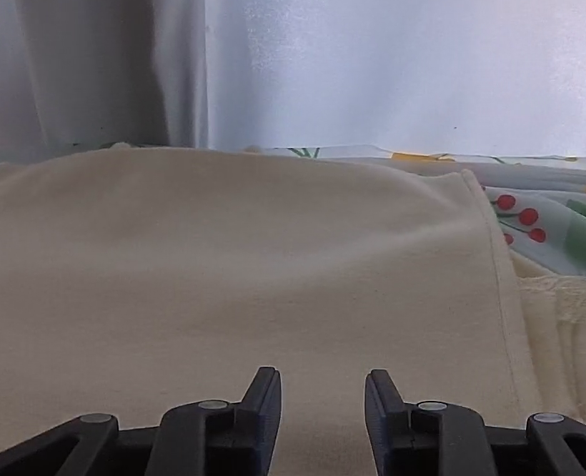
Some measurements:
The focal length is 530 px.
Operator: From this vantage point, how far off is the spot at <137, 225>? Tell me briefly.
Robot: About 30.8 centimeters.
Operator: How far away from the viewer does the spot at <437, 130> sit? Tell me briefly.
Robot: Somewhere near 42.9 centimeters.
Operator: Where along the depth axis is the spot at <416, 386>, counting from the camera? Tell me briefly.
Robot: Maybe 18.9 centimeters.
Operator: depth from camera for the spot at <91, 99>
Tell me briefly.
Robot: Looks like 44.2 centimeters.
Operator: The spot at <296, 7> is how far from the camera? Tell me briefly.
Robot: 38.2 centimeters or so.
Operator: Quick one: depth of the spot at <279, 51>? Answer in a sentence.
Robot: I'd say 40.6 centimeters.
